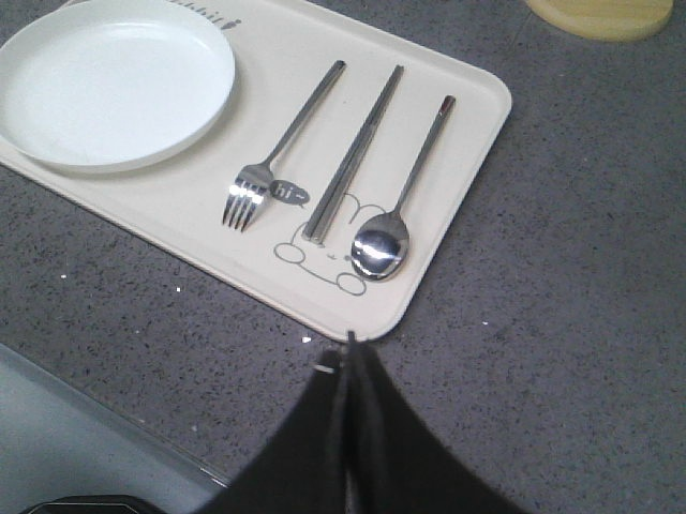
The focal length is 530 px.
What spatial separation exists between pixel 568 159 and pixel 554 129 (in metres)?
0.031

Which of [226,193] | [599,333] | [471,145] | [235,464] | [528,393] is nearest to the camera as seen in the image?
[235,464]

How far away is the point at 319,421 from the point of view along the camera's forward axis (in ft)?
0.271

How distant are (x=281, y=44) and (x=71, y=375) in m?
0.310

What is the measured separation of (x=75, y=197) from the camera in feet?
1.194

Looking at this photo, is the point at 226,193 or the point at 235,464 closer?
the point at 235,464

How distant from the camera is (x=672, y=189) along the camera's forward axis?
0.397 metres

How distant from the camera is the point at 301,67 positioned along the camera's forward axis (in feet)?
1.461

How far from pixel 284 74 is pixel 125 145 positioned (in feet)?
0.458

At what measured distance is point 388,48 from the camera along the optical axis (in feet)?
1.504

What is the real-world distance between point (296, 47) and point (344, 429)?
0.426m

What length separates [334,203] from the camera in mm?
373

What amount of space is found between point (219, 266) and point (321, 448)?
0.279 meters

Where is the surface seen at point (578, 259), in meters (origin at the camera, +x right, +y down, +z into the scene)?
(0.162, 0.010, 0.360)

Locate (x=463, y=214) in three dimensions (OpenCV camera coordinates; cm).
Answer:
(8.8, -2.1, 37.6)

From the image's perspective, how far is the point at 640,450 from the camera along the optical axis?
297mm

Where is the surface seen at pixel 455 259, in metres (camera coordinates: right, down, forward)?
(0.078, 0.010, 0.356)

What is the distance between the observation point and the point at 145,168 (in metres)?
0.383

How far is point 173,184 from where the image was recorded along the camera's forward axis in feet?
1.237

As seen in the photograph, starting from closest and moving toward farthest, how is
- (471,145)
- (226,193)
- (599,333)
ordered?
(599,333), (226,193), (471,145)

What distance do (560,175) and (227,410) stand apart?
289 millimetres

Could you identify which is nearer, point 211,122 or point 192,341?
point 192,341

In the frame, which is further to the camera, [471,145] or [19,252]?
[471,145]
